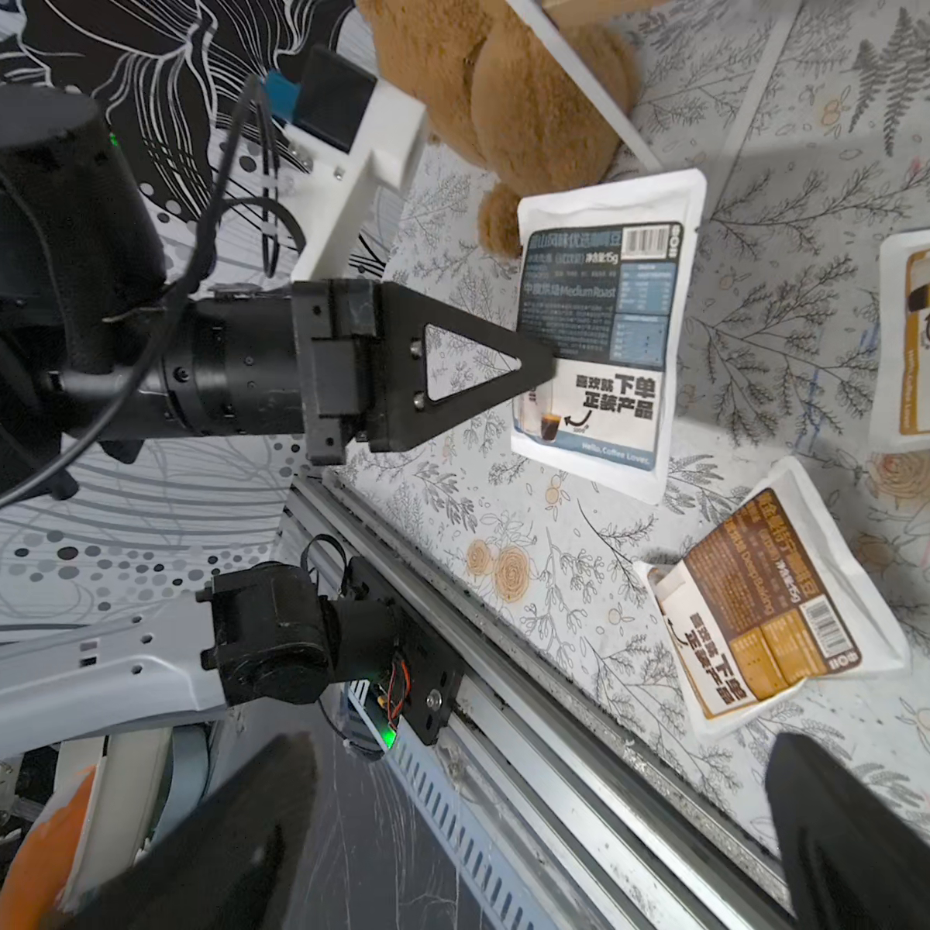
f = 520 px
the brown plush teddy bear ahead of fingertips along the gripper's pointing direction (cm):
40
alignment offset from the tool axis to the brown plush teddy bear (cm; positive means right and up):
-6, 17
